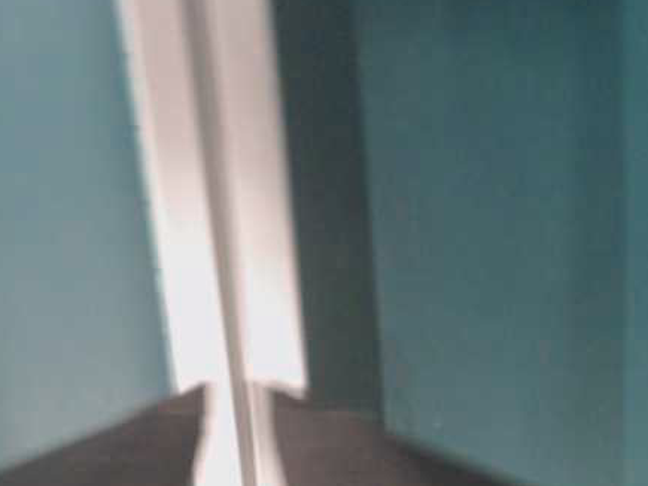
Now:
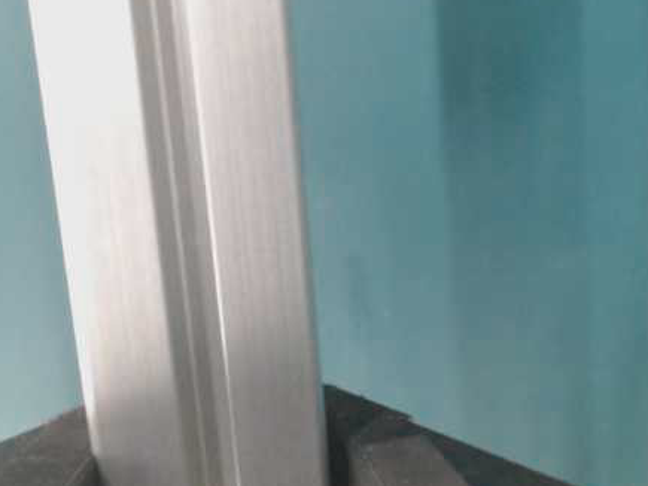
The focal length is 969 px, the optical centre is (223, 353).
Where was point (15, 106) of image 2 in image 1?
out of view
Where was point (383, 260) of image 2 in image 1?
[436, 326]
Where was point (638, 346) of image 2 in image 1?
out of view
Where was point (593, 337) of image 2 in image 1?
out of view
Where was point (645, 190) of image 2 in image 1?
out of view
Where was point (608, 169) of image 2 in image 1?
out of view
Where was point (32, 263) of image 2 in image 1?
out of view
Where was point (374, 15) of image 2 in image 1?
out of view
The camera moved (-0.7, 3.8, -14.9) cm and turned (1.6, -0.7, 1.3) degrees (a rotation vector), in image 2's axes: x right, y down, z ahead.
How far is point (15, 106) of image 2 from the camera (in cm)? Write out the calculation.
In image 1: out of view, so can't triangulate
Depth ~ 40.0 cm
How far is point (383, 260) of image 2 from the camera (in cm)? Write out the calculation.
In image 1: (436, 326)
Lens distortion: small
Without the rotation = (436, 326) rotated by (-1.6, 0.7, -1.3) degrees = (448, 348)
Disparity in y = 348 - 260 = 88 px
Pixels from centre = 348 - 353 = -5 px
Depth = (focal length * move down - pixels from centre * move ahead) / disparity = (969 * 3.8 - (-5) * (-14.9)) / 88 = (3682.2 - 74.5) / 88 = 3607.7 / 88 = 41.0 cm
